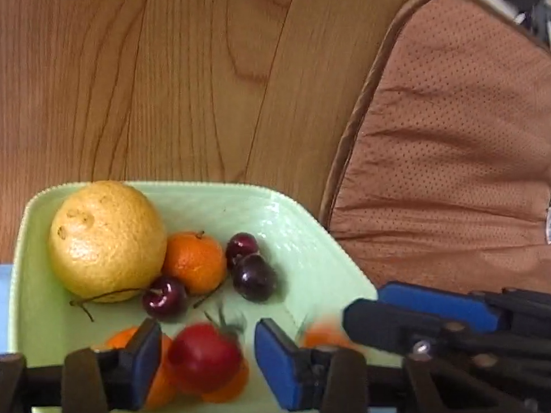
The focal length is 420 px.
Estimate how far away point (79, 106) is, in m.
0.24
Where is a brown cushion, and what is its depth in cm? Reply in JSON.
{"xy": [466, 123], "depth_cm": 30.1}
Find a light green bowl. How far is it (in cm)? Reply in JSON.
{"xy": [322, 280], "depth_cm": 24.0}
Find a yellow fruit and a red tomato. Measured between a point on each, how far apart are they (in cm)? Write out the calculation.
Yellow fruit: pixel (107, 233), depth ≈ 20.4 cm
Red tomato: pixel (205, 356), depth ≈ 15.2 cm
Gap in the image plane ≈ 6.7 cm
Depth gap = 20.4 − 15.2 = 5.2 cm
Straight-line distance = √(gap in the image plane² + depth gap²) = √(6.7² + 5.2²) = 8.5 cm
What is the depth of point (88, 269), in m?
0.20
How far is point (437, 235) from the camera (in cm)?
34.9
